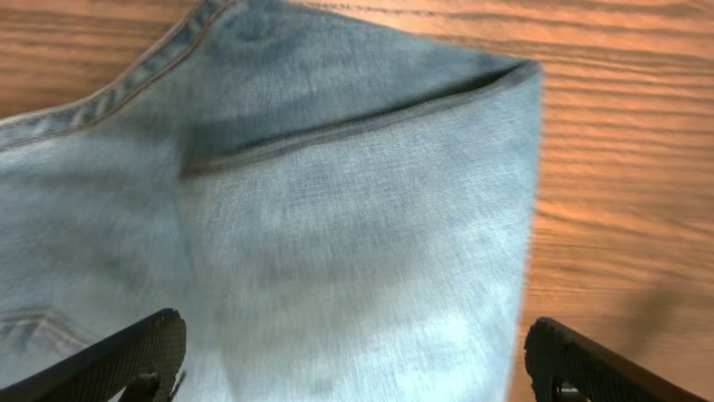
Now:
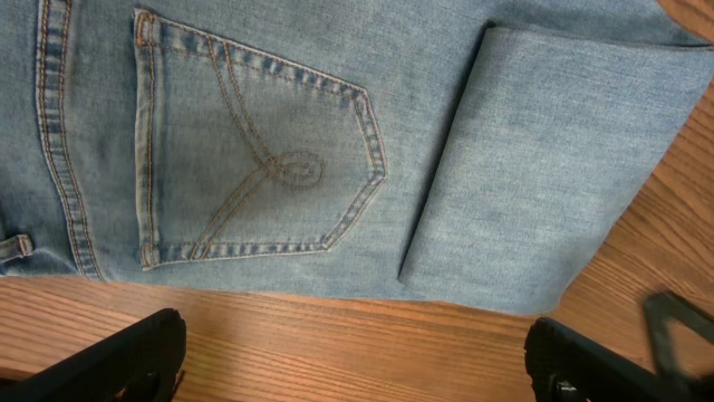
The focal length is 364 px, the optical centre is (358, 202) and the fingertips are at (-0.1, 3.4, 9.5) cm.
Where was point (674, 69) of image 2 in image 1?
[467, 132]
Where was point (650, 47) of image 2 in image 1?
[417, 115]
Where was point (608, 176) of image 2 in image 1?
[460, 288]
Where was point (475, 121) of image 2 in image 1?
[215, 303]
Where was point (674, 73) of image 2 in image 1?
[470, 135]
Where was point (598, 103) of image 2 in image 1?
[382, 213]
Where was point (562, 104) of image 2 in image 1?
[332, 232]
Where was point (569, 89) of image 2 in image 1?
[327, 214]
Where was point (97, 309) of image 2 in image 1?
out of view
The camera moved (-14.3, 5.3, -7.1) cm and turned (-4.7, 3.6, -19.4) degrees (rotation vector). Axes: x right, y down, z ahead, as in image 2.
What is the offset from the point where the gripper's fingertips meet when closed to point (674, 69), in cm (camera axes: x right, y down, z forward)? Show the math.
Same point in image 1: (467, 132)
Lens distortion: small
With the camera's turn undone = (467, 132) rotated by (4.7, -3.6, 19.4) degrees = (466, 139)
Parallax in x = 466 - 674 = -208 px
Pixels from centre = 466 - 358 = 108 px
Depth = (focal length * move right - pixels from centre * move ahead) / parallax = (364 * (-14.3) - 108 * (-7.1)) / (-208) = (-5205.2 - (-766.8)) / (-208) = -4438.4 / (-208) = 21.3 cm
Right of the camera ~ 18.8 cm
Down from the camera ~ -7.9 cm
Offset = (right, down, depth) - fingertips = (18.8, -7.9, 21.3) - (-0.1, 3.4, 9.5) = (18.9, -11.3, 11.8) cm
Would the fingertips close on that exact spot? no
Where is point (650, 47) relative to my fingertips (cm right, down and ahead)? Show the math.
Same point in image 1: (417, 115)
Lens distortion: small
With the camera's turn undone = (417, 115) rotated by (4.7, -3.6, 19.4) degrees = (426, 106)
Parallax in x = 426 - 650 = -224 px
Pixels from centre = 426 - 358 = 68 px
Depth = (focal length * move right - pixels from centre * move ahead) / parallax = (364 * (-14.3) - 68 * (-7.1)) / (-224) = (-5205.2 - (-482.8)) / (-224) = -4722.4 / (-224) = 21.1 cm
Right of the camera ~ 17.2 cm
Down from the camera ~ -9.1 cm
Offset = (right, down, depth) - fingertips = (17.2, -9.1, 21.1) - (-0.1, 3.4, 9.5) = (17.3, -12.5, 11.6) cm
Would the fingertips close on that exact spot? no
